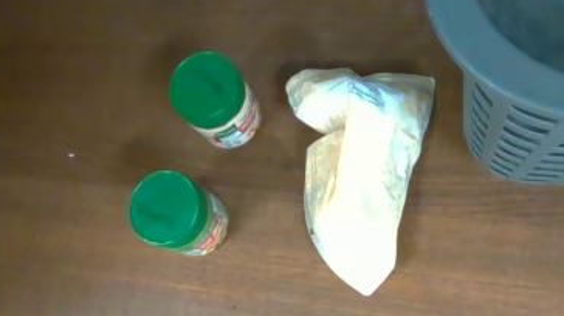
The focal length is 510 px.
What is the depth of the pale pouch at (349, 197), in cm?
44.9
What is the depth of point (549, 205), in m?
0.44
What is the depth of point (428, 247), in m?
0.46
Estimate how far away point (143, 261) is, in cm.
51.9
